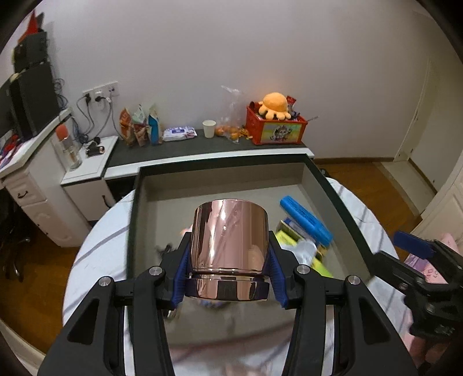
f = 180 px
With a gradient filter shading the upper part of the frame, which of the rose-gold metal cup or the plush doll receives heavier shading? The plush doll.
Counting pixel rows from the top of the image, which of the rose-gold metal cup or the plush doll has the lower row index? The plush doll.
